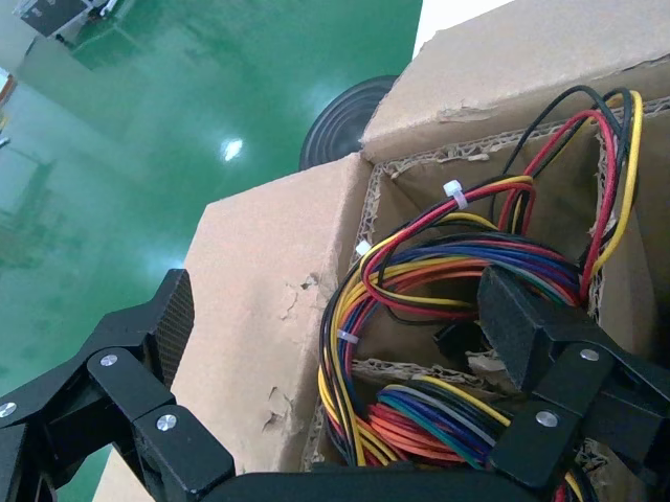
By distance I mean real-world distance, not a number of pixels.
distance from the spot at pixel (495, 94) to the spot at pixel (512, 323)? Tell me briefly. It's about 8.9 centimetres.
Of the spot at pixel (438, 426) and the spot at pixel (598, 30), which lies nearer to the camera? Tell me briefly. Pretty sure it's the spot at pixel (438, 426).
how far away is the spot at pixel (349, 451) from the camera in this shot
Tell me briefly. I'd estimate 15.0 centimetres.
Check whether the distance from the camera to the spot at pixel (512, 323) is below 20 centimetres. yes
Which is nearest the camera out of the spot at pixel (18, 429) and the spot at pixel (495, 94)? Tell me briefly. Should be the spot at pixel (18, 429).
